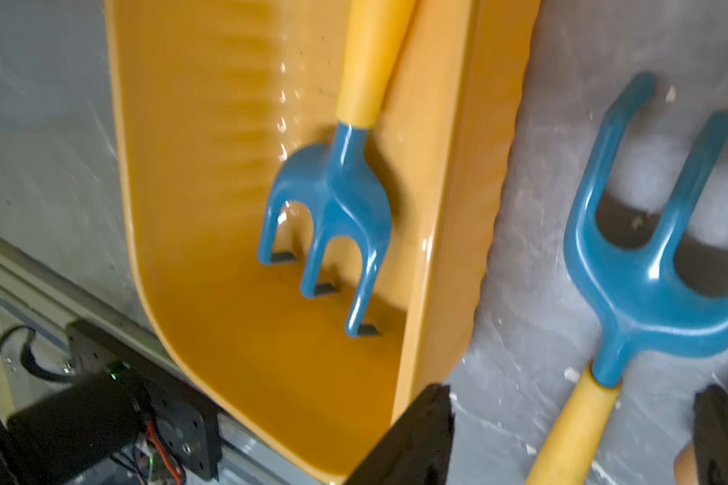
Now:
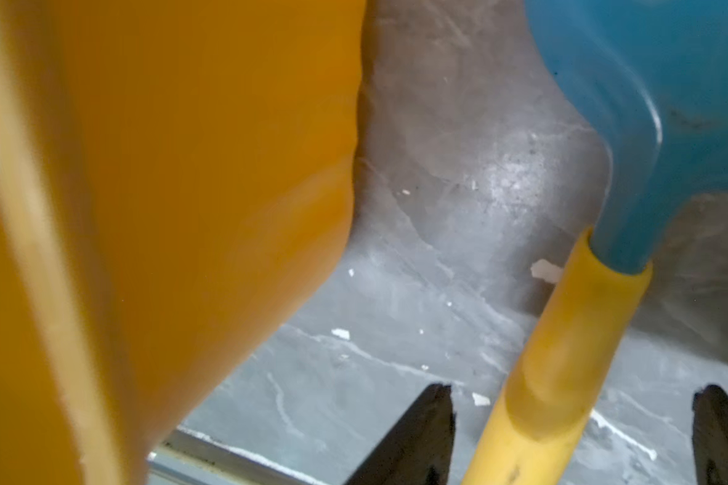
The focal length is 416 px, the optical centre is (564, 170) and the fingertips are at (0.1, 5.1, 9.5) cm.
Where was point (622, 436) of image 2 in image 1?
out of view
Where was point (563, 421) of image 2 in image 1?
[576, 464]
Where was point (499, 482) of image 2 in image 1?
out of view
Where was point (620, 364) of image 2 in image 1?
[611, 437]
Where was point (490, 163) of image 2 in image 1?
[545, 313]
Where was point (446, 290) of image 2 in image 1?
[516, 379]
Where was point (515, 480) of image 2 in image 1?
out of view
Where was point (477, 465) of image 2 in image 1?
out of view
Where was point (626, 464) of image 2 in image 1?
out of view
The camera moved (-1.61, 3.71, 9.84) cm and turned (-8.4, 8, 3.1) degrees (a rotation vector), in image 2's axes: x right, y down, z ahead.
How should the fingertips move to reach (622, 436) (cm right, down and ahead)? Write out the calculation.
In image 1: out of view, so can't triangulate
Estimated depth ≈ 12.6 cm
Right of the camera ≈ 1.7 cm
Down from the camera ≈ 7.5 cm
Offset = (right, down, depth) - fingertips = (1.7, 7.5, 12.6) - (0.1, 5.1, 9.5) = (1.6, 2.4, 3.1) cm
Is that point where the fingertips would close? no
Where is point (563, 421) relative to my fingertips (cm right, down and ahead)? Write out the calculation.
In image 1: (576, 464)
Lens distortion: small, but non-square pixels can throw off triangulation
Estimated depth ≈ 9.6 cm
Right of the camera ≈ 0.0 cm
Down from the camera ≈ 5.4 cm
Offset = (right, down, depth) - fingertips = (0.0, 5.4, 9.6) - (0.1, 5.1, 9.5) = (-0.1, 0.3, 0.1) cm
Is that point where the fingertips would close? yes
